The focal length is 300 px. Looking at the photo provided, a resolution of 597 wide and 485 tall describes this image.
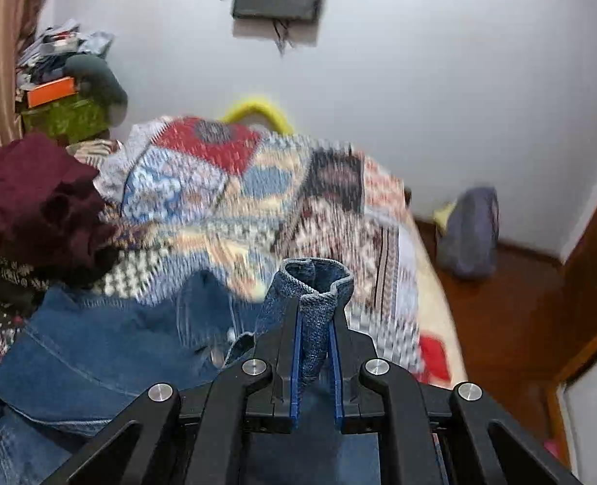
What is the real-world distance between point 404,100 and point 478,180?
600 millimetres

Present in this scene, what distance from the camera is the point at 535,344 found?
38.99 inches

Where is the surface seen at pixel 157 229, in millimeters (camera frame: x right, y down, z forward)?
(-250, -22, 492)

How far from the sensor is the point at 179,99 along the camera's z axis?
1419 millimetres

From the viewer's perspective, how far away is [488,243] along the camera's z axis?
125.8 centimetres

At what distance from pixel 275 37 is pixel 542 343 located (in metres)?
1.906

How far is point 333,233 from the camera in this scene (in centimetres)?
56.6

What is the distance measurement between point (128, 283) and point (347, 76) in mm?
1272

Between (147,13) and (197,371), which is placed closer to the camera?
(197,371)

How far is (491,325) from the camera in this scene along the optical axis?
107.8 cm

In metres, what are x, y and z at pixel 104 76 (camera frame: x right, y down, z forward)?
(-1.085, -0.907, 1.214)

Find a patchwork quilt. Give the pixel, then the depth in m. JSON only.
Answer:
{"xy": [269, 185], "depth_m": 0.666}

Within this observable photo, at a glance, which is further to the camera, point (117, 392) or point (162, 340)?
point (162, 340)

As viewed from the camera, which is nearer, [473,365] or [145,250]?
[145,250]

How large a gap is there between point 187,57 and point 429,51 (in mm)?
1195

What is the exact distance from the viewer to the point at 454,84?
3.721 ft

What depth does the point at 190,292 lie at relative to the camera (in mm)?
347

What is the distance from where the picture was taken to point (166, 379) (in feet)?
0.884
